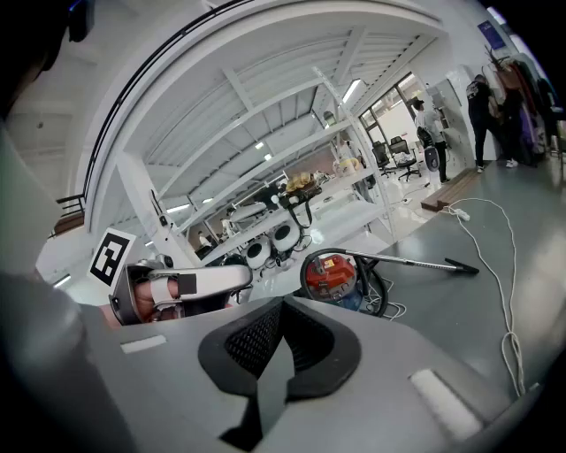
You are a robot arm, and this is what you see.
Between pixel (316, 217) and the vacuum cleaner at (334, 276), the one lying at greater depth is pixel (316, 217).
